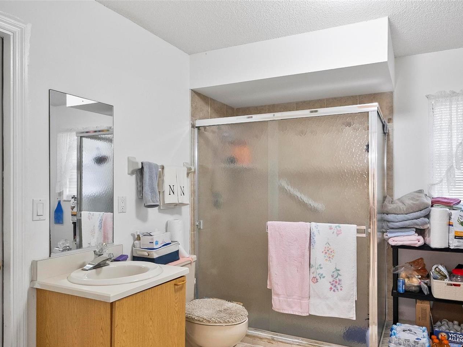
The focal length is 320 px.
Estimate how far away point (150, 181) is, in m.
2.31
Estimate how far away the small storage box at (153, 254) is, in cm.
232.8
